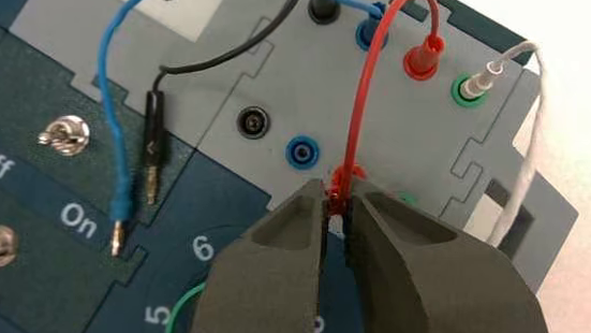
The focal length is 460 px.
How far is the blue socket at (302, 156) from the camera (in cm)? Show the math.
Real size ≈ 1.4 cm
Edges: (302, 135), (302, 170)
Apparent size = 170 − 135 = 35 px
Depth = focal length × real size ÷ apparent size = 460 × 1.4 ÷ 35 = 18.4 cm
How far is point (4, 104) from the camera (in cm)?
19.5
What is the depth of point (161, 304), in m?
0.18
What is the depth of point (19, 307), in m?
0.19
